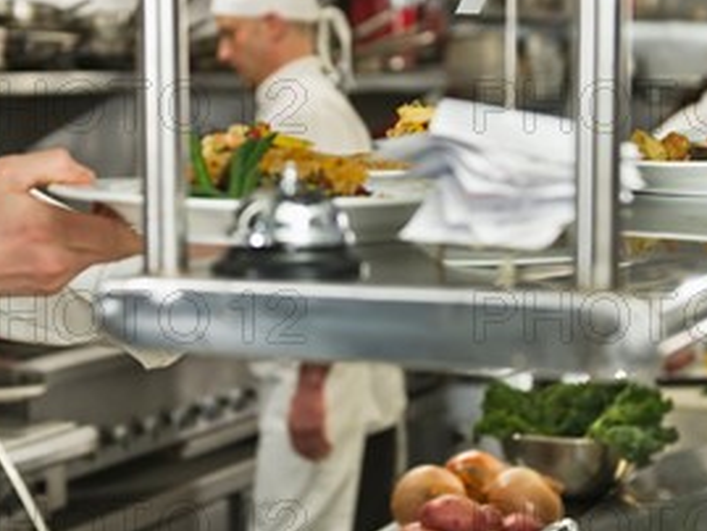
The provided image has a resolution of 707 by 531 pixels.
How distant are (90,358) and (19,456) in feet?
1.95

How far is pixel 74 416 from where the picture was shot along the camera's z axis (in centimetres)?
462

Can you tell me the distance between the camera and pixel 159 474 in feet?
16.3

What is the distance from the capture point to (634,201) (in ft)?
5.43

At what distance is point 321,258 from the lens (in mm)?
1271

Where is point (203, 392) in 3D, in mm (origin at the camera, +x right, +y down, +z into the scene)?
(-428, 365, 5264)

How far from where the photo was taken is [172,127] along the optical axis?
1.31 m

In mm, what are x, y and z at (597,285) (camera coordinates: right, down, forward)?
(156, 12, 1196)

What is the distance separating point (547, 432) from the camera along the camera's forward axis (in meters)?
3.61

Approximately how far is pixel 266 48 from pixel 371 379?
1.08 meters

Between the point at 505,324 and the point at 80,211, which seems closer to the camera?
the point at 505,324

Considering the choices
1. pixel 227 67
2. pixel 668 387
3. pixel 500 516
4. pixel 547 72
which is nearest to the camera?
pixel 500 516

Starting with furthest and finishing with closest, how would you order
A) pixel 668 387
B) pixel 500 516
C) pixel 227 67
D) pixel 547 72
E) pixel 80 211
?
pixel 547 72 > pixel 227 67 > pixel 668 387 > pixel 500 516 > pixel 80 211

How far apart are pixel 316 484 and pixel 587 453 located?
193 cm

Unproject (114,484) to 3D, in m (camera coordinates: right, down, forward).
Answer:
(-0.63, 0.57, 4.81)

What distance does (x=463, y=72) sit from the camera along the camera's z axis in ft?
29.0

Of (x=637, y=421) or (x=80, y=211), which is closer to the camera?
(x=80, y=211)

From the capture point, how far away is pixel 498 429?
143 inches

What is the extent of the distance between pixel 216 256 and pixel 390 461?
459 cm

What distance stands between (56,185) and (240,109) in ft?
17.9

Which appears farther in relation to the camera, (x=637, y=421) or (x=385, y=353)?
(x=637, y=421)

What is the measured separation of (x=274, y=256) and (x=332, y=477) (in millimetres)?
4105

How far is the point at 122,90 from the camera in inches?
229
